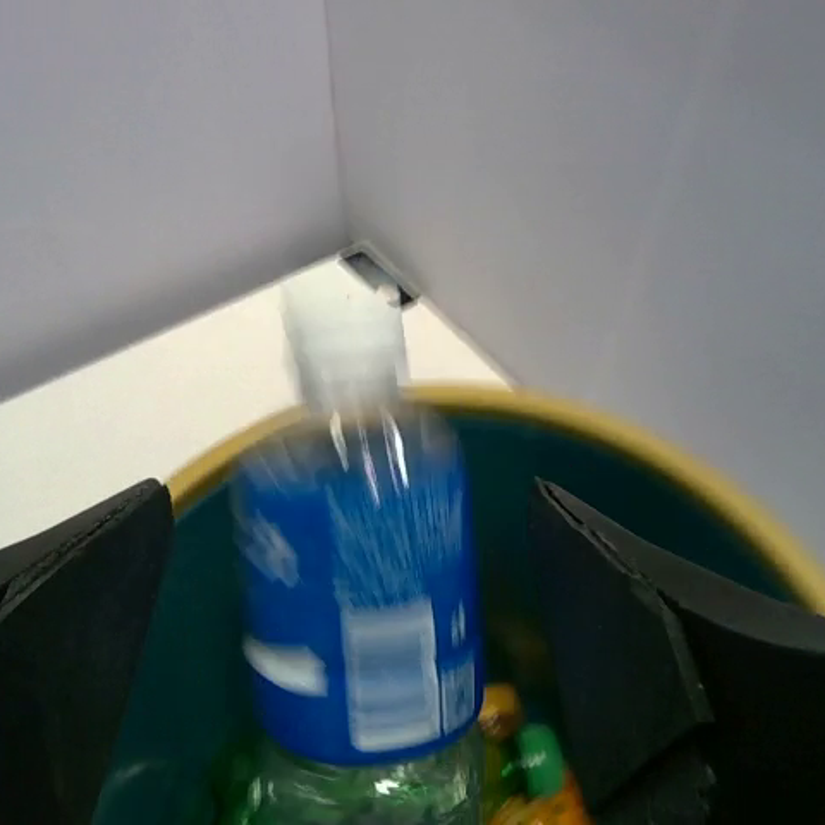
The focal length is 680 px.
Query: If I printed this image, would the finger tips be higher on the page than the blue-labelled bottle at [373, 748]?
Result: Yes.
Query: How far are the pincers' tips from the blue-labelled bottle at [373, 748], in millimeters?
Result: About 74mm from the blue-labelled bottle at [373, 748].
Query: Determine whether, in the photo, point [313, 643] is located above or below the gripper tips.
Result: Point [313, 643] appears below the gripper tips in the photo.
